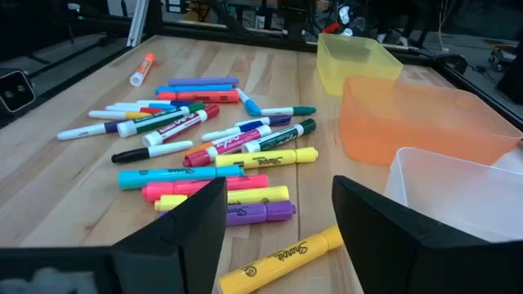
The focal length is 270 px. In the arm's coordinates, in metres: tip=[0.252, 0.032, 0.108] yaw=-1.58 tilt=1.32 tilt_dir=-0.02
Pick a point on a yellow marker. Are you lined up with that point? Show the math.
Yellow marker: pixel (243, 280)
Spot straight below the gripper: below the picture
Error right in the picture ≈ -0.017 m
Error up in the picture ≈ 0.019 m
Picture right, in the arm's axes = (cos(yaw), sin(yaw)) = (cos(-1.58), sin(-1.58)) = (-0.009, -1.000)
Picture up, in the arm's axes = (-sin(yaw), cos(yaw)) = (1.000, -0.009)
Move = error right × picture right + error up × picture up = -0.017 × (-0.009, -1.000) + 0.019 × (1.000, -0.009) = (0.019, 0.017) m
Goal = tip + move = (0.252, 0.032) + (0.019, 0.017) = (0.271, 0.049) m
Length of the move = √(0.019² + 0.017²) = 0.025 m
Lined up (within 0.02 m)? 0.025 ≥ 0.02, so no
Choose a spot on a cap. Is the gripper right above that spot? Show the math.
Cap: pixel (280, 209)
Spot straight below the gripper: below the picture
Error right in the picture ≈ 0.014 m
Error up in the picture ≈ 0.087 m
Picture right, in the arm's axes = (cos(yaw), sin(yaw)) = (cos(-1.58), sin(-1.58)) = (-0.009, -1.000)
Picture up, in the arm's axes = (-sin(yaw), cos(yaw)) = (1.000, -0.009)
Move = error right × picture right + error up × picture up = 0.014 × (-0.009, -1.000) + 0.087 × (1.000, -0.009) = (0.087, -0.015) m
Goal = tip + move = (0.252, 0.032) + (0.087, -0.015) = (0.339, 0.017) m
Length of the move = √(0.087² + (-0.015)²) = 0.088 m
Lined up (within 0.02 m)? 0.088 ≥ 0.02, so no
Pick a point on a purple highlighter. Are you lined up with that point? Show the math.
Purple highlighter: pixel (231, 80)
Spot straight below the gripper: below the picture
Error right in the picture ≈ -0.054 m
Error up in the picture ≈ 0.368 m
Picture right, in the arm's axes = (cos(yaw), sin(yaw)) = (cos(-1.58), sin(-1.58)) = (-0.009, -1.000)
Picture up, in the arm's axes = (-sin(yaw), cos(yaw)) = (1.000, -0.009)
Move = error right × picture right + error up × picture up = -0.054 × (-0.009, -1.000) + 0.368 × (1.000, -0.009) = (0.368, 0.051) m
Goal = tip + move = (0.252, 0.032) + (0.368, 0.051) = (0.620, 0.083) m
Length of the move = √(0.368² + 0.051²) = 0.372 m
Lined up (within 0.02 m)? 0.372 ≥ 0.02, so no
